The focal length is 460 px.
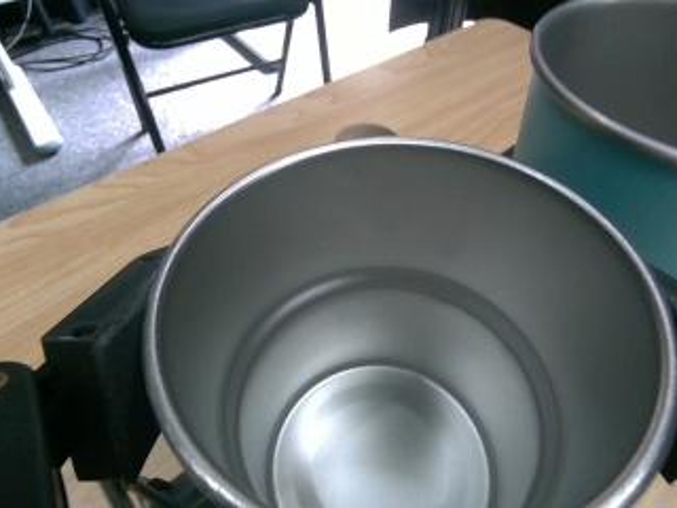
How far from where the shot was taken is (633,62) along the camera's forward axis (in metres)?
0.149

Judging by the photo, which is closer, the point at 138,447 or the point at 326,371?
the point at 138,447

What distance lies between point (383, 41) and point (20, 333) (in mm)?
1671

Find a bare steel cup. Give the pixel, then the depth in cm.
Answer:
(411, 350), 10.6 cm

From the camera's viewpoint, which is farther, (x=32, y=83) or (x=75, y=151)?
(x=32, y=83)

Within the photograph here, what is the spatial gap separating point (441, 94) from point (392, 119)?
0.057 m

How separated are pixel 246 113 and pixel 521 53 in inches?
41.63

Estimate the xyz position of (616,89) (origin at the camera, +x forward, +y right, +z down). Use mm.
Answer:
(154, 94, -56)

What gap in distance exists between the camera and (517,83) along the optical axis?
1.308ft

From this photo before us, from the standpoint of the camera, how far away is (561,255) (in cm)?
8.0

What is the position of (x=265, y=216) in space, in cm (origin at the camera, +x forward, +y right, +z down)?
(8.4, -1.3, -0.7)

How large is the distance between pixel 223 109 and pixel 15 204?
23.78 inches

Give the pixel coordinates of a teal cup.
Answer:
(669,128)

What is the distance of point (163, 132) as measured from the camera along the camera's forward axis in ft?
4.284

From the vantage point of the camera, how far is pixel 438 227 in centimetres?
9.2

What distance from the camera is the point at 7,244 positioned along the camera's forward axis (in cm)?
28.2

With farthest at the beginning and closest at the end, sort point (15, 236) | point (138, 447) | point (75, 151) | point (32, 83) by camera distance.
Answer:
point (32, 83), point (75, 151), point (15, 236), point (138, 447)

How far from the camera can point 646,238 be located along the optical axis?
11.3 centimetres

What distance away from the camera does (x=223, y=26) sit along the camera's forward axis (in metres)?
0.883
